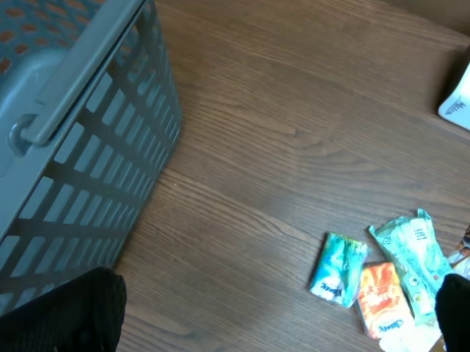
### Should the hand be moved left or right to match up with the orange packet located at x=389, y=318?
Right.

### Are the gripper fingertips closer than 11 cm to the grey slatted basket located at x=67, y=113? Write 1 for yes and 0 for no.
0

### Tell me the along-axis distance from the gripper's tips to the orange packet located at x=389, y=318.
19.0 cm.

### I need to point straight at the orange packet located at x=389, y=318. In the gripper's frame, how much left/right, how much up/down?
12.6 cm to the right / 24.1 cm down.

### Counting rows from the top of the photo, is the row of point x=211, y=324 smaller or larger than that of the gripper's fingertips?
Larger.

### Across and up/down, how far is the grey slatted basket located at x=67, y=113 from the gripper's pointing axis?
10.3 cm to the left / 2.7 cm up.

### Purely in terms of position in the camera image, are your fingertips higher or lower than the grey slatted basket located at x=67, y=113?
Lower.

